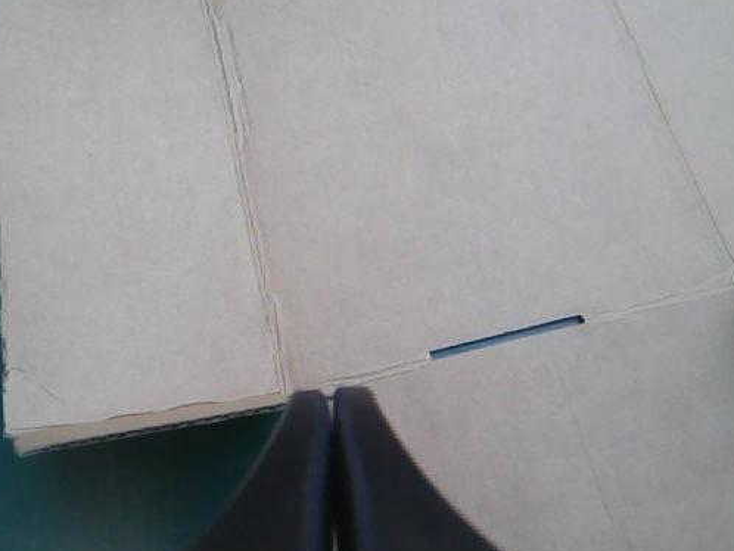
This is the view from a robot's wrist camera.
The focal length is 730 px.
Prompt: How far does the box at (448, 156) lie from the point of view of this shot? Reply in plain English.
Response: In camera coordinates, the box at (448, 156) has a depth of 30.3 centimetres.

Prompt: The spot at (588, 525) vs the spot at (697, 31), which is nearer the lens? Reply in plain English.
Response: Between the spot at (588, 525) and the spot at (697, 31), the lens is nearest to the spot at (588, 525).

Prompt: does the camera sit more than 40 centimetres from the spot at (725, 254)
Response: nope

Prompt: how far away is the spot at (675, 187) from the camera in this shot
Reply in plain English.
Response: The camera is separated from the spot at (675, 187) by 29.6 centimetres.

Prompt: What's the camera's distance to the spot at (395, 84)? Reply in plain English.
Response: The spot at (395, 84) is at a depth of 31.5 centimetres.

